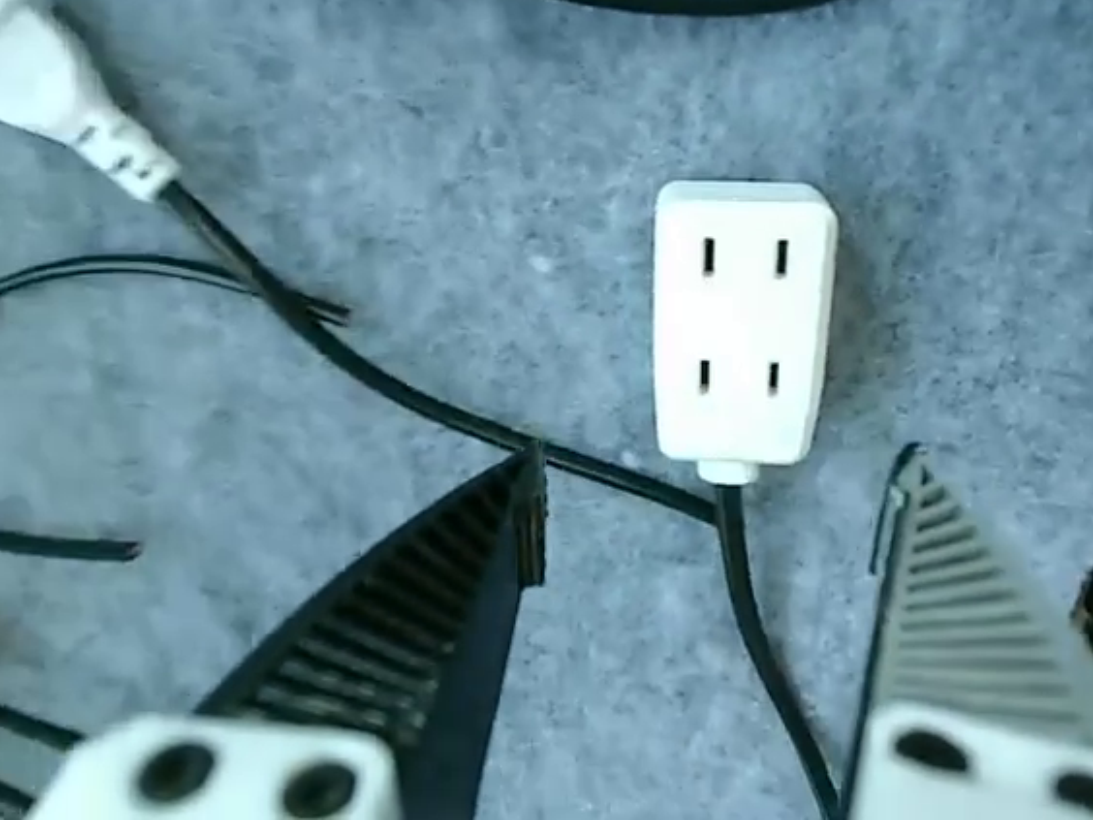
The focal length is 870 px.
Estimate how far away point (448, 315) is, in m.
0.173
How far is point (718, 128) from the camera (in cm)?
15.4
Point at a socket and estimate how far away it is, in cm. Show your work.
Position in the image: (747, 326)
Edge pixels: (654, 331), (828, 331)
Span in pixels = 828 - 654 = 174 px
True span ≈ 3.0 cm
Distance = focal length × true span / span in pixels = 870 × 3.0 / 174 = 15.0 cm
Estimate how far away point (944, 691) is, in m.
0.082
